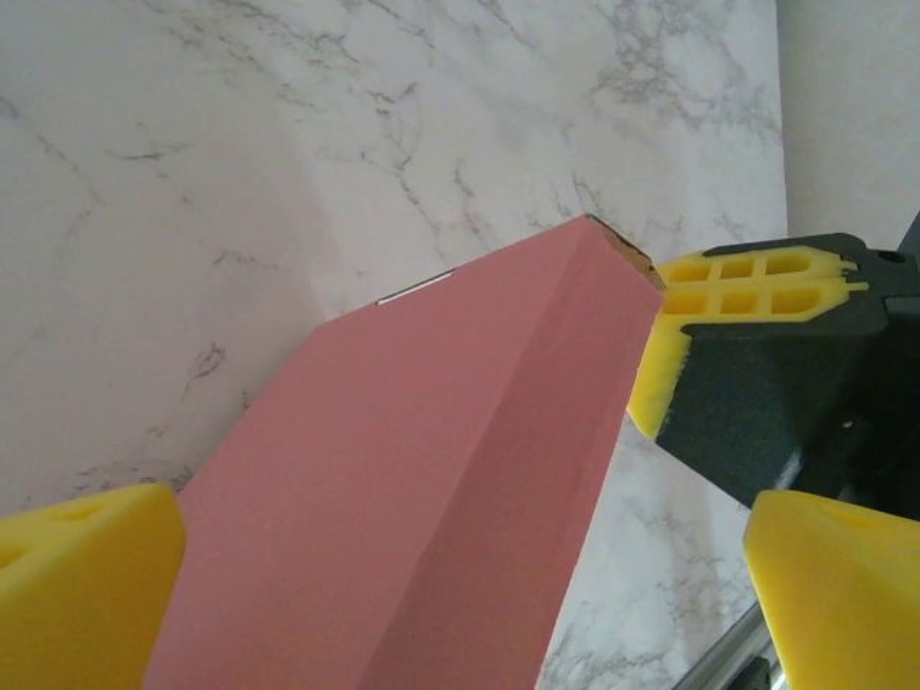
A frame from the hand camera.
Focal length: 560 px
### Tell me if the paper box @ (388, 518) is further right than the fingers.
Nope.

